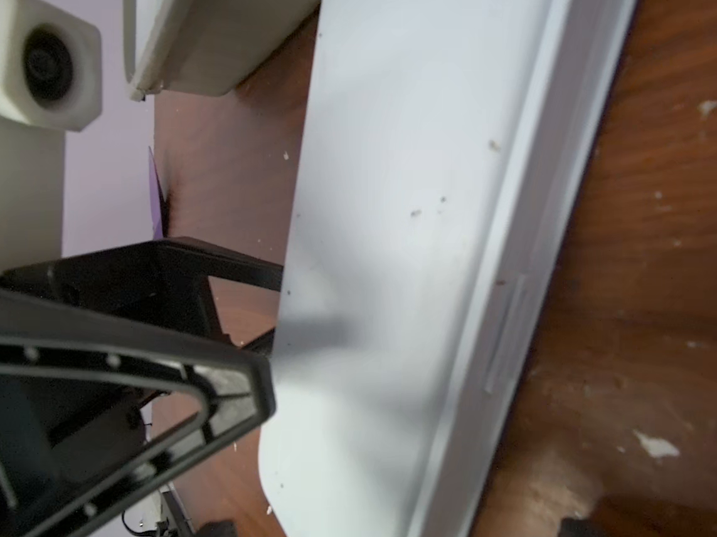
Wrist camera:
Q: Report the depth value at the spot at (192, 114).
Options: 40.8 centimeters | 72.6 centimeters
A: 40.8 centimeters
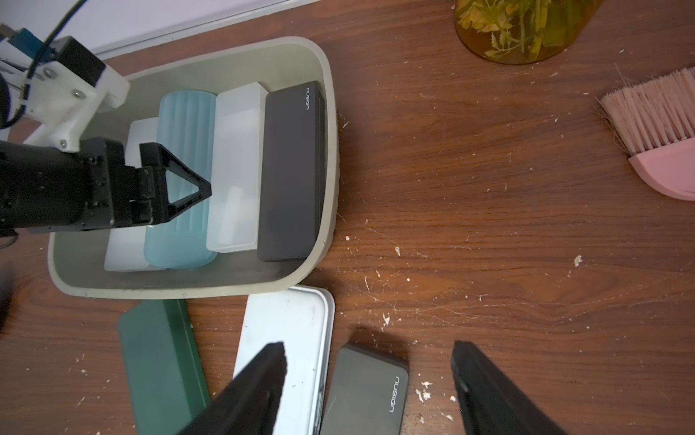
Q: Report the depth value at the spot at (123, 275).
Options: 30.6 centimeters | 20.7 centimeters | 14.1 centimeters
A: 30.6 centimeters
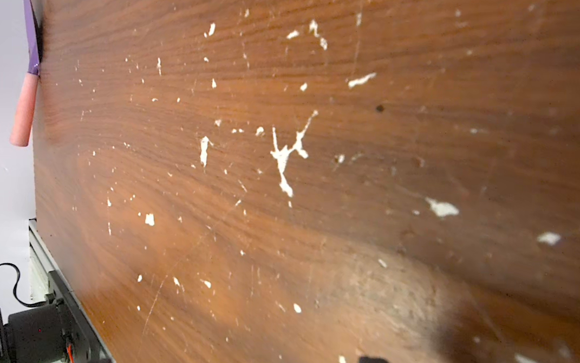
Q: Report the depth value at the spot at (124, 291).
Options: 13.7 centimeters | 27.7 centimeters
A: 27.7 centimeters
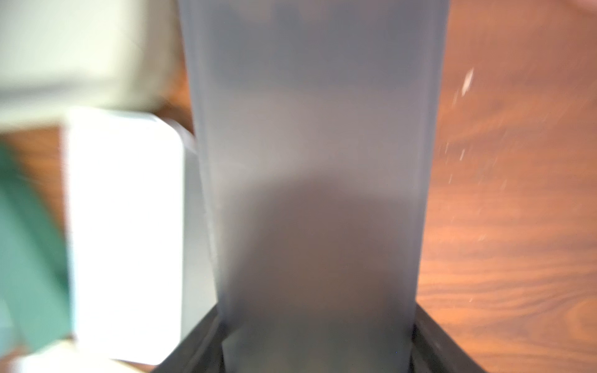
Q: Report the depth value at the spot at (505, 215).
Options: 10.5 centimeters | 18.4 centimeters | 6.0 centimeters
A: 18.4 centimeters
